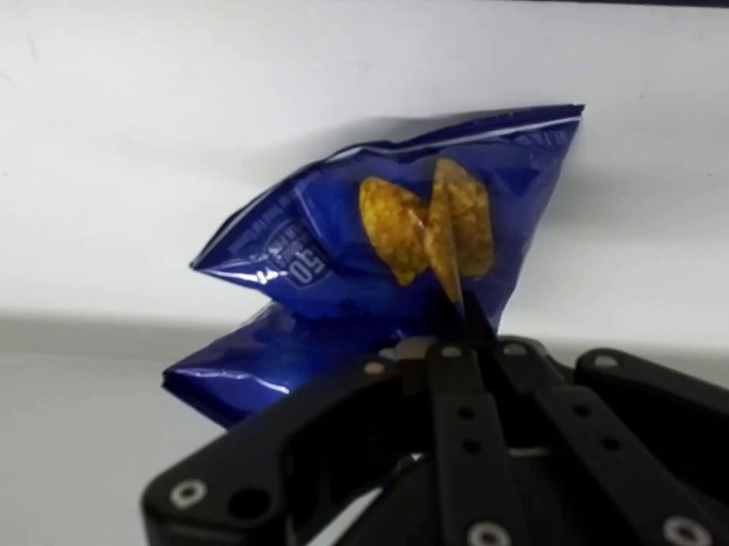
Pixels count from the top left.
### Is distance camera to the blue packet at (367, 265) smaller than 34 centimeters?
yes

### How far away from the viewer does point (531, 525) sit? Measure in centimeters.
8.1 centimeters

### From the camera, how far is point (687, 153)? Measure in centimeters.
21.8 centimeters

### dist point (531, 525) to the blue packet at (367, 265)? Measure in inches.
3.4 inches

